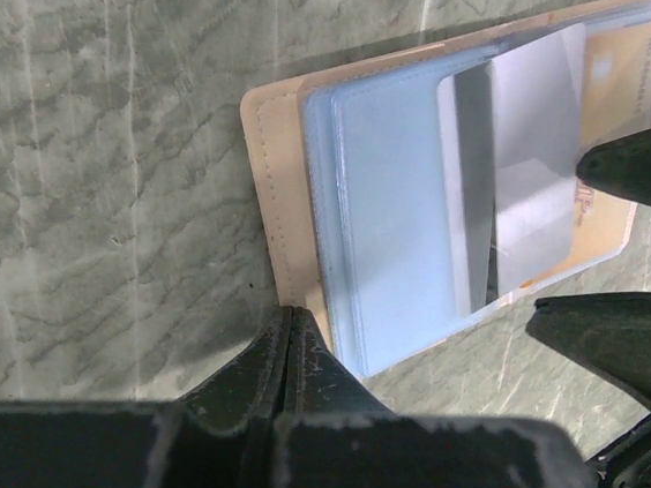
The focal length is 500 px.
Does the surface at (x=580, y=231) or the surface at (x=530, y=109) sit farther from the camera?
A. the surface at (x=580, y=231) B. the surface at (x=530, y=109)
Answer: A.
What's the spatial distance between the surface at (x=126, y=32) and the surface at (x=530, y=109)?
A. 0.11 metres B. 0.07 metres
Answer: A.
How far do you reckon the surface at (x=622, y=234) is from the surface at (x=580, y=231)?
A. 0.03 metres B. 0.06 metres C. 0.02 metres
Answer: A.
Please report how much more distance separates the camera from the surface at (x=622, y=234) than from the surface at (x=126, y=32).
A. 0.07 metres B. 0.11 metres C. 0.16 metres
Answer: B.
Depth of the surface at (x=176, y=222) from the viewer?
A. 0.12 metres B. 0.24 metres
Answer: A.
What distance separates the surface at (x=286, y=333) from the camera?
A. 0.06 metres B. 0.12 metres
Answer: B.
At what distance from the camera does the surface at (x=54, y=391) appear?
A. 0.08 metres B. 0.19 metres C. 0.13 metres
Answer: C.
